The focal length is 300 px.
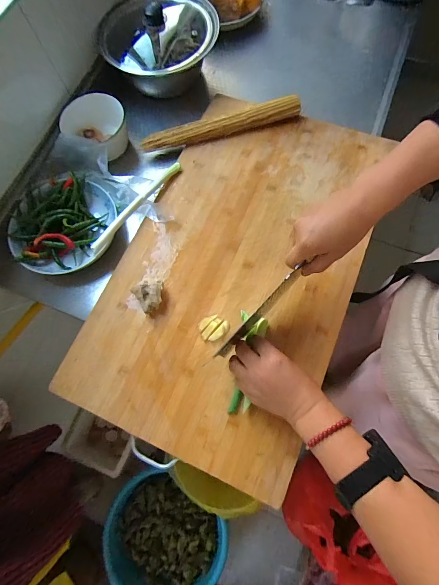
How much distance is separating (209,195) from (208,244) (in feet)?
0.337

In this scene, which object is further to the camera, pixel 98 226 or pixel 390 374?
pixel 98 226

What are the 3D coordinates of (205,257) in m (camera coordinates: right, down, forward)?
(-0.024, -0.061, 0.528)

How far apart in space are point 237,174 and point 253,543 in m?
1.245

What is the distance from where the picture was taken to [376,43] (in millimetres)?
669

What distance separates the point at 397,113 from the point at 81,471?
2.092 meters

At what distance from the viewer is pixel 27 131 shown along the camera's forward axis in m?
0.690

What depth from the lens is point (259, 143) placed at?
1.949ft

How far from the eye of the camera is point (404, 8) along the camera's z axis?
2.204ft

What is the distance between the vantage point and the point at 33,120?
680 millimetres

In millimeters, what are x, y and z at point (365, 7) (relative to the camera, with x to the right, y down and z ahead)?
(341, -668, 706)

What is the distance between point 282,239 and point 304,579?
0.985 m

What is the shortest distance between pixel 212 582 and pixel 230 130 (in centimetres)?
124.5

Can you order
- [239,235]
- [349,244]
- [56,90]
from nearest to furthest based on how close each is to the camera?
[349,244]
[239,235]
[56,90]

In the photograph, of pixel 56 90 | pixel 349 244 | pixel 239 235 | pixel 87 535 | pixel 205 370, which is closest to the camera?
pixel 349 244

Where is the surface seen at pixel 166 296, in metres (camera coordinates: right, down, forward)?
(-0.089, 0.006, 0.505)

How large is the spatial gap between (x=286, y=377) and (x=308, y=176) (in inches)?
14.93

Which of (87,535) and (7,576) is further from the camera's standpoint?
(87,535)

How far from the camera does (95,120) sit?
0.634 m

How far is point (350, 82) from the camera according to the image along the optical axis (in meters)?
0.659

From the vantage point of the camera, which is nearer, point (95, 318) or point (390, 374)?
point (390, 374)

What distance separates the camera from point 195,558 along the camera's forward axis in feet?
3.103

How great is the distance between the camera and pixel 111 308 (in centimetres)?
50.9
